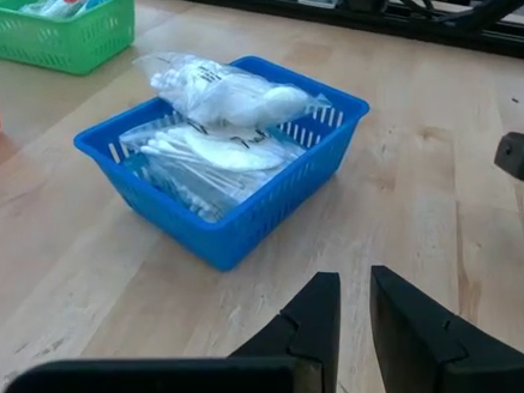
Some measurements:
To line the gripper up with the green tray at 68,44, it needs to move 23.2 cm to the left.
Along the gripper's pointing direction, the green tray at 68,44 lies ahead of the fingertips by 27.6 cm.
